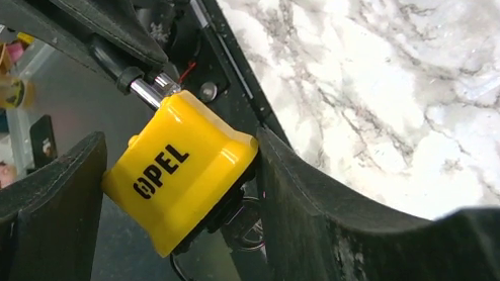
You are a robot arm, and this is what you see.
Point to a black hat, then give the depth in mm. I can't see the black hat here.
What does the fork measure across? I can't see the fork here.
